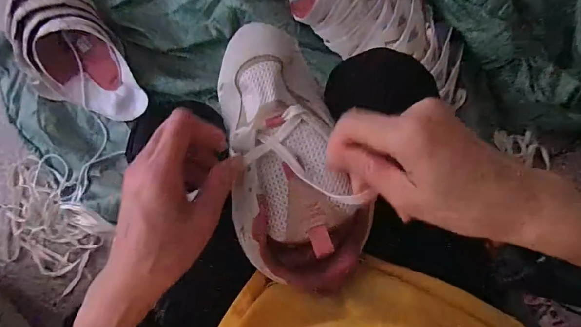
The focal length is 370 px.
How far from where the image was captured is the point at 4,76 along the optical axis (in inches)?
29.09

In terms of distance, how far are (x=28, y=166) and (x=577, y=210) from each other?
85.1 cm

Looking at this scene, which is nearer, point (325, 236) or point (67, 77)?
point (325, 236)

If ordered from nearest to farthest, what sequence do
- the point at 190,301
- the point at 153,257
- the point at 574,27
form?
the point at 153,257, the point at 190,301, the point at 574,27

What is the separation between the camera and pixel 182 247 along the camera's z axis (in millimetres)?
259

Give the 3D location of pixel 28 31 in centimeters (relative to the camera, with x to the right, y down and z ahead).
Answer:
(-45.6, -22.8, 65.2)

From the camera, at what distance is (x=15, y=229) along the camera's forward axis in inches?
29.06

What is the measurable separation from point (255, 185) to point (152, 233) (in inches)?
3.64

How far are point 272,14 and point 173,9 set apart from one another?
19.7cm

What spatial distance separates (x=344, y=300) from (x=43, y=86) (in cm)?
69.9

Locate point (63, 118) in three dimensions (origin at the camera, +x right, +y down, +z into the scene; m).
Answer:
(-0.442, -0.088, 0.729)

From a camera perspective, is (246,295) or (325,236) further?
(246,295)

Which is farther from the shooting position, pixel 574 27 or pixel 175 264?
pixel 574 27

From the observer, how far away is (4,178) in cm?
74.7

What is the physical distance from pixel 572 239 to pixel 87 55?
790 mm

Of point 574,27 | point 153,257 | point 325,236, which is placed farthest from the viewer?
point 574,27

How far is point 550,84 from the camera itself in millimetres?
638

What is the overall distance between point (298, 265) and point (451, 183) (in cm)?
15.3

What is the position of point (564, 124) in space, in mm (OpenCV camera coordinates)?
(450, -64, 616)

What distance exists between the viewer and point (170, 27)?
743 mm

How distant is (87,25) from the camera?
65.8 centimetres

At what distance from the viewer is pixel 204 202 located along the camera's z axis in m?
0.271

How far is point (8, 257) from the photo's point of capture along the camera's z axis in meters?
0.747
